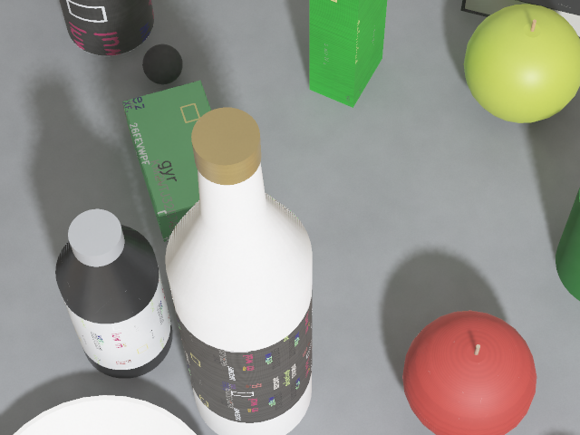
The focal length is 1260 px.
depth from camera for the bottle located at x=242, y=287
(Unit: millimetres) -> 617
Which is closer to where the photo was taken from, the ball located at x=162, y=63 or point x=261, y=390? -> point x=261, y=390
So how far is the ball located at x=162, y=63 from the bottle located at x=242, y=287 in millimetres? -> 330
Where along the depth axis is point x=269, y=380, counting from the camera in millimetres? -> 705
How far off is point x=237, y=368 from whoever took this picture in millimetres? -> 683
